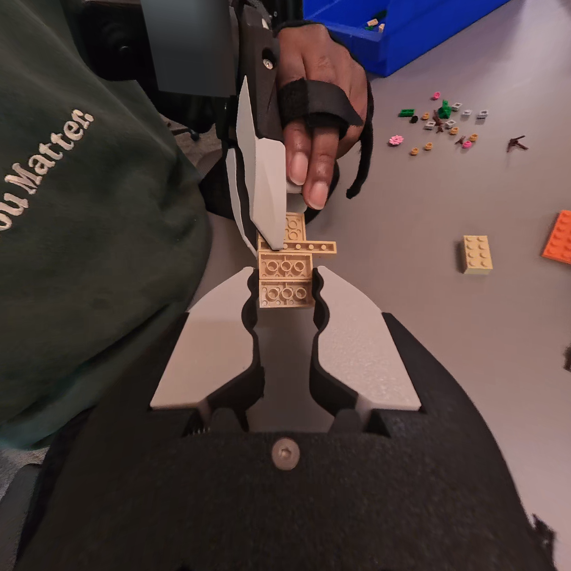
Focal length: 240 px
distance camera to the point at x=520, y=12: 13.5 inches
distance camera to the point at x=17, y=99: 6.6 inches
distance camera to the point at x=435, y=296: 7.7 inches
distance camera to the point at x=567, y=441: 5.4 inches
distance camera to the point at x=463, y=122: 10.9 inches
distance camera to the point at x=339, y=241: 9.7 inches
